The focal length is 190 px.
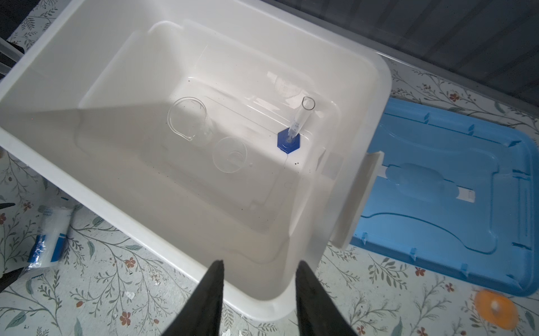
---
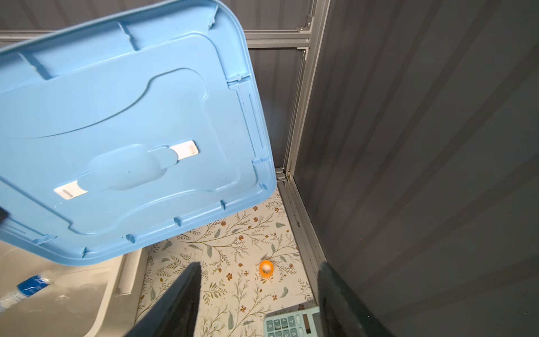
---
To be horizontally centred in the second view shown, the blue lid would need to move right.
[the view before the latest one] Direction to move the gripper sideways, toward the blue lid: right.
